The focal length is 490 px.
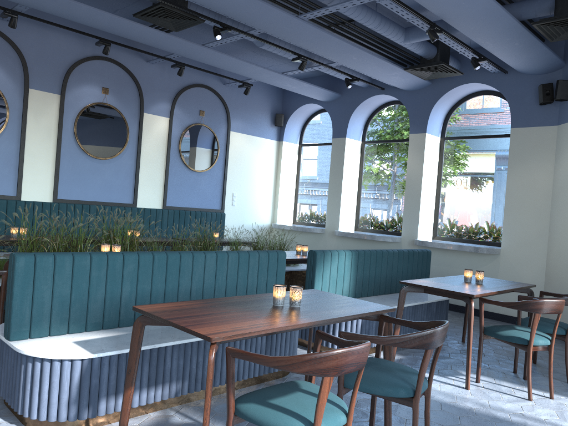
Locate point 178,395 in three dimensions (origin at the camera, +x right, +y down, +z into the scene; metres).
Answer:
(-0.67, 1.16, 3.13)

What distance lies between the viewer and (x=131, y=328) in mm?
3285

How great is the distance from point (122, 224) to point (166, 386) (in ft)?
9.71

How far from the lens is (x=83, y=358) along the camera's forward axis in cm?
266

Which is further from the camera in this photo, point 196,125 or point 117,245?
point 196,125

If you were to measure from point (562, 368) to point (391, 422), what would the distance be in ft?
8.49

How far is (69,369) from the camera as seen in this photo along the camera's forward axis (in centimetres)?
267

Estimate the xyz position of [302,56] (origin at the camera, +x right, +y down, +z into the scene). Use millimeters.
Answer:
(252, -2184, 6880)

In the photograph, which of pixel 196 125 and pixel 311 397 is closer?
pixel 311 397

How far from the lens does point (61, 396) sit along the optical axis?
2.66 m

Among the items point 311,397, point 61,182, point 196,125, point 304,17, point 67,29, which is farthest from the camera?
point 196,125

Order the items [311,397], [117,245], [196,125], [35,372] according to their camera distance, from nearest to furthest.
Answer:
[311,397] < [35,372] < [117,245] < [196,125]

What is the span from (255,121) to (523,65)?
193 inches

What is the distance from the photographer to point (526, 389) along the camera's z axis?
13.3 ft

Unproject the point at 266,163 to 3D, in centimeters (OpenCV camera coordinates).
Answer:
(-35, -100, 988)

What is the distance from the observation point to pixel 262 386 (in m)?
3.64

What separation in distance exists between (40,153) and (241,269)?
14.4 feet

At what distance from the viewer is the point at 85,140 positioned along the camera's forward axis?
23.9 feet

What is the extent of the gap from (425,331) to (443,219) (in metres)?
5.89

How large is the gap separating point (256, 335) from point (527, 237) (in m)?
5.37

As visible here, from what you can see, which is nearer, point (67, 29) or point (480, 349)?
point (480, 349)

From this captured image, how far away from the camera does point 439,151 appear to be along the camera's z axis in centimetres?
810

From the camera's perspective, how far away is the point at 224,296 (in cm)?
388
